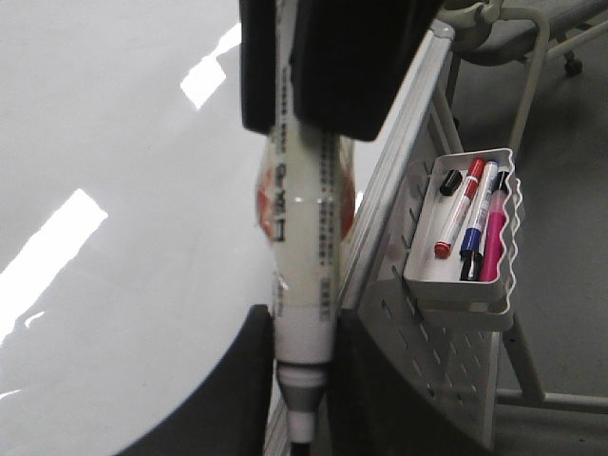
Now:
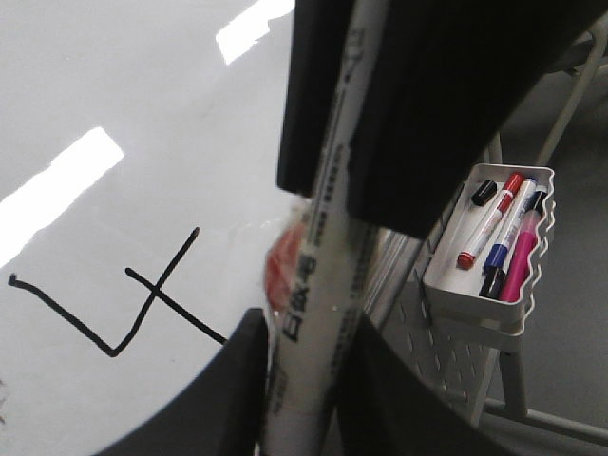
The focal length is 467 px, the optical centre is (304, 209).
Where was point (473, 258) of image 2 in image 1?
[449, 246]
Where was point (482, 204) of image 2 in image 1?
[450, 194]
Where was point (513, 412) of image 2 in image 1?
[530, 399]
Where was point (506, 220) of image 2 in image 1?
[475, 204]
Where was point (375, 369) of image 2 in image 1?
on the gripper
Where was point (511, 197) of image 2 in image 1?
[476, 181]
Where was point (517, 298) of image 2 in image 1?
[495, 276]
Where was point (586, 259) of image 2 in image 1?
[573, 236]
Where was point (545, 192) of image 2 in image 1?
[507, 171]
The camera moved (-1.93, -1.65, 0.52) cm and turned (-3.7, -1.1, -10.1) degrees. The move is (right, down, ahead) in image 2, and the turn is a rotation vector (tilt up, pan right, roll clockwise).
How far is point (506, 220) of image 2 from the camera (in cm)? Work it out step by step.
Match in image 1: (475, 204)
Lens distortion: small
Corrected for the turn = (475, 204) rotated by (3.7, 1.1, 10.1) degrees = (486, 205)
Disparity in x = 486 - 506 = -20 px
Pixels from centre = 486 - 304 = 182 px
Depth = (focal length × move right - pixels from centre × move ahead) / disparity = (467 × (-1.93) - 182 × 0.52) / (-20) = (-901.31 - 94.64) / (-20) = -995.95 / (-20) = 49.8 cm
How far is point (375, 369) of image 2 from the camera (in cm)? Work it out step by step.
Match in image 1: it moves with the camera, so can't triangulate
Depth ≈ 8.5 cm
